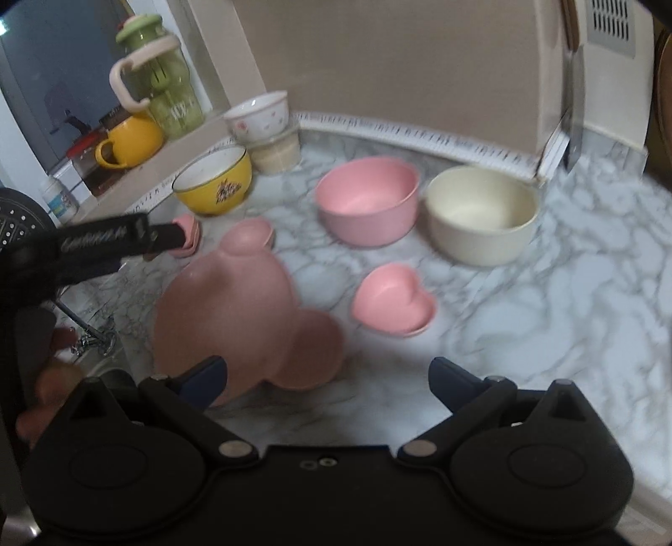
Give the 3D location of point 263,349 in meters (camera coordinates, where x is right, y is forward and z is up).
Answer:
(-0.059, 0.274, -0.057)

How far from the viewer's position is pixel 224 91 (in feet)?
1.505

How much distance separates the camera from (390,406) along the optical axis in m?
0.222

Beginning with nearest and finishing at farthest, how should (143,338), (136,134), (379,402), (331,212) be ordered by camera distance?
(379,402) → (331,212) → (143,338) → (136,134)

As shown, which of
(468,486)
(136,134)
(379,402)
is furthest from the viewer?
(136,134)

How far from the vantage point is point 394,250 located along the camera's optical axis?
1.064ft

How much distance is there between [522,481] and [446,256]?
281 millimetres

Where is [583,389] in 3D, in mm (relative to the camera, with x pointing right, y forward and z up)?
(203, 178, -82)

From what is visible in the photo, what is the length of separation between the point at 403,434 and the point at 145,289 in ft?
1.287

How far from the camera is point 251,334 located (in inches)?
11.50

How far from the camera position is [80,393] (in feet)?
0.215

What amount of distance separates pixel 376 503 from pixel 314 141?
1.766 feet

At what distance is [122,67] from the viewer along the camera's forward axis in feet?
0.997

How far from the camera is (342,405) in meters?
0.232

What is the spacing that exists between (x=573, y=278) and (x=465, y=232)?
0.133m

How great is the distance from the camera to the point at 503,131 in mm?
265

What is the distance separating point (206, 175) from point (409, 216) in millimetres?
362

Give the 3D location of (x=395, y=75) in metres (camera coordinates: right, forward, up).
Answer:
(0.079, 0.310, 0.254)

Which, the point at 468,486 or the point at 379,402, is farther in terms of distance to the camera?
the point at 379,402

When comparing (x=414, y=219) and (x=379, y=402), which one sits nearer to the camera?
(x=379, y=402)

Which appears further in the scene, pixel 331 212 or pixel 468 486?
pixel 331 212

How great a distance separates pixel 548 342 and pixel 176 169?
1.877 ft

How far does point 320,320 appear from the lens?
0.843 feet
